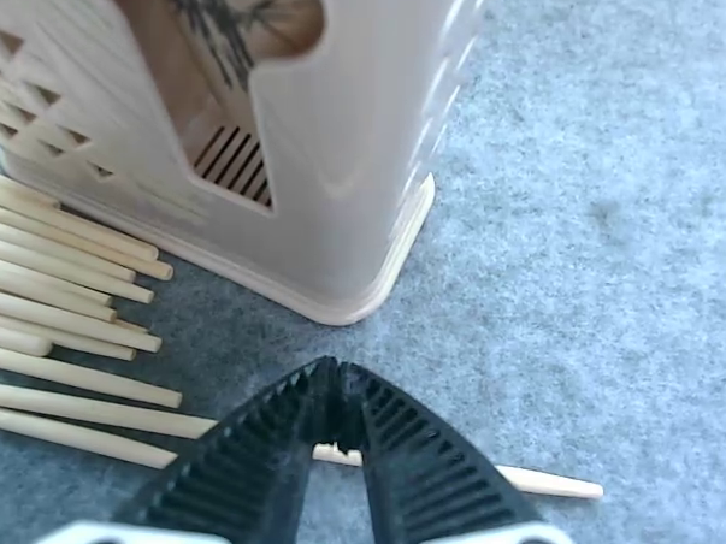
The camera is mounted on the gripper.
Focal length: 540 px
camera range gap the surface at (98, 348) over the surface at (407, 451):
2.7 in
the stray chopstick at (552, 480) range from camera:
6.2 in
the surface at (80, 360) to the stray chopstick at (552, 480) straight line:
5.6 in
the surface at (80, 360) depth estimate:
6.4 in
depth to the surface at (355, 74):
2.9 in
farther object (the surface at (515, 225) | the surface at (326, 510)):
the surface at (515, 225)
